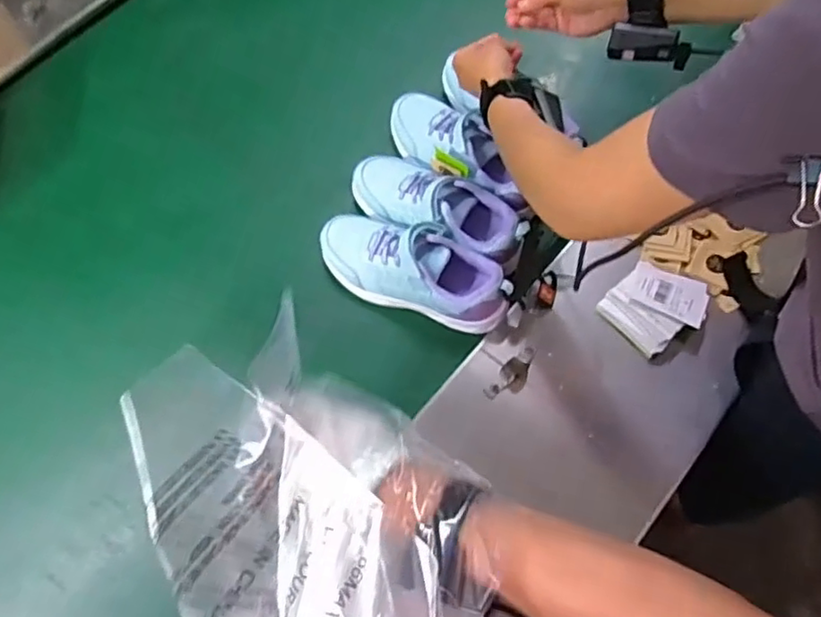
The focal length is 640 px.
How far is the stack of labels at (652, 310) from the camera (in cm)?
69.4
